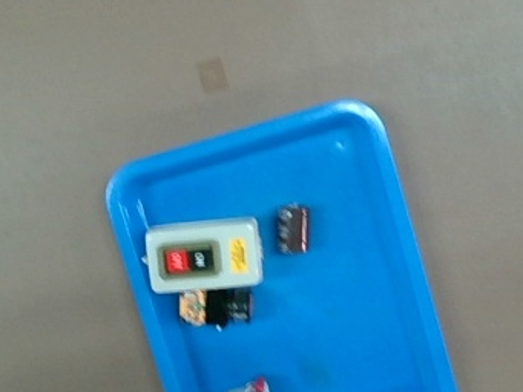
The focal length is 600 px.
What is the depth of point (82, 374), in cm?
58.9
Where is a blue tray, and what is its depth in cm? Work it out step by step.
Location: (342, 336)
Endpoints: (149, 339), (420, 259)
Apparent size = √((420 − 149)² + (339 − 259)²) = 283 px
Real size ≈ 26.0 cm
Distance = focal length × real size / apparent size = 600 × 26.0 / 283 = 55.1 cm
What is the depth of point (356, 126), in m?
0.547
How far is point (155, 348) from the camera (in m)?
0.555
